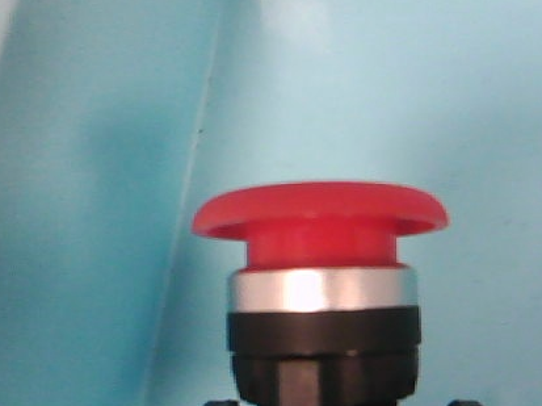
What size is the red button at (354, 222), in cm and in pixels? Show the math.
True size ≈ 4.0 cm
Opposite edges: (193, 228), (446, 220)
Size in the image = √((446 − 193)² + (228 − 220)²) = 253 px
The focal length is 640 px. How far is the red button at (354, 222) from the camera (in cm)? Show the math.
Distance from the camera = focal length × true size ÷ size in the image = 640 × 4.0 ÷ 253 = 10.1 cm
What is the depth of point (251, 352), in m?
0.095
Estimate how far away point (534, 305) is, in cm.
21.6
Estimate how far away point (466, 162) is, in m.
0.227
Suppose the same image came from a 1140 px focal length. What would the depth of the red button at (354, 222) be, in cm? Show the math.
Distance from the camera = focal length × true size ÷ size in the image = 1140 × 4.0 ÷ 253 = 18.0 cm
